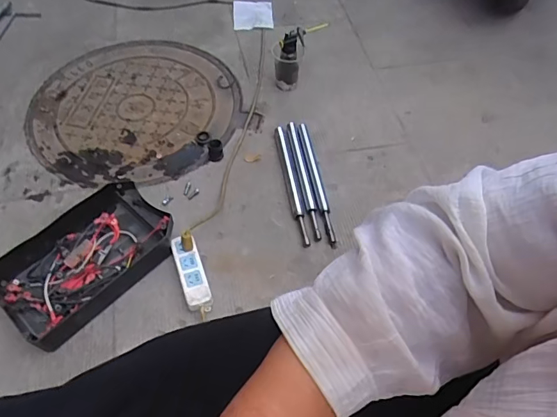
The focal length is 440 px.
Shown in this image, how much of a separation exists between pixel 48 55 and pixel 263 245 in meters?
1.040

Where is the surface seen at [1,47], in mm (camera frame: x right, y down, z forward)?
(-910, -529, 1459)

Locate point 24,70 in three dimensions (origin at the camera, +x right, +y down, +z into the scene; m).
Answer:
(-0.816, -0.446, 1.427)

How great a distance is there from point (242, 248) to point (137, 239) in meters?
0.247

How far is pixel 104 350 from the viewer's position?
0.879 meters

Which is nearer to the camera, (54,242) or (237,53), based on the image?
(54,242)

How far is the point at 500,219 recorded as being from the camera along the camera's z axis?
0.271m

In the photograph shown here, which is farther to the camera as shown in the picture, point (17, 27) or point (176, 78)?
point (17, 27)

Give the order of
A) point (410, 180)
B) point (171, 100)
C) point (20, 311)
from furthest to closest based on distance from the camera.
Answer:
point (171, 100)
point (410, 180)
point (20, 311)

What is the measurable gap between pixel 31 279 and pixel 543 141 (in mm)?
1442

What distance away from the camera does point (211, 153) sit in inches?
46.45

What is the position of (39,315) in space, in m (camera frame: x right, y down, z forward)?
(-0.495, 0.222, 0.918)

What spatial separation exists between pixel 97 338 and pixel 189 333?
60.2cm

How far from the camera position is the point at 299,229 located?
1070mm

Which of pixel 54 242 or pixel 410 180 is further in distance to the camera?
pixel 410 180

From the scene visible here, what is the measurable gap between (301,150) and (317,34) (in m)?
0.368

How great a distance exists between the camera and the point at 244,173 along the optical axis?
1.158m

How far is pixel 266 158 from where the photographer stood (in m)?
1.178

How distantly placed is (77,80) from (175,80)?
30.7 cm

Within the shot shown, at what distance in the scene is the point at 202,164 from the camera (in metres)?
1.178

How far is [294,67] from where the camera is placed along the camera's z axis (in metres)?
1.291

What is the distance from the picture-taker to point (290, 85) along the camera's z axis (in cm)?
134.4

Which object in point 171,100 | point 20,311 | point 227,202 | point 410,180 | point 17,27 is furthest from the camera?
point 17,27
